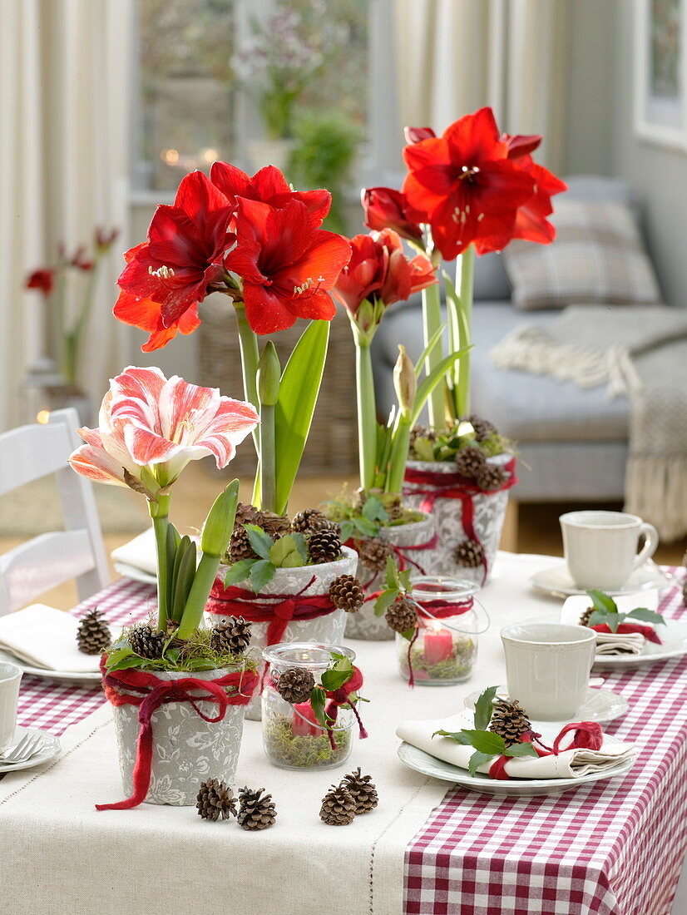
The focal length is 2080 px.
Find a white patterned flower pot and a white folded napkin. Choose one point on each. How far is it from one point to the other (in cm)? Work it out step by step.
White patterned flower pot: pixel (294, 627), depth ≈ 194.2 cm
White folded napkin: pixel (516, 764), depth ≈ 179.0 cm
Difference in the image plane ≈ 22.2 cm
Depth difference = 194.2 - 179.0 = 15.2 cm
Total distance = sqrt(difference in the image plane^2 + depth difference^2) = sqrt(22.2^2 + 15.2^2) = 26.9 cm
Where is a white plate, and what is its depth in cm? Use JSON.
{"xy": [506, 784], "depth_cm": 177.2}
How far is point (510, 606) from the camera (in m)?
2.359
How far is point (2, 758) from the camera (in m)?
1.838
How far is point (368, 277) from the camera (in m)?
2.140
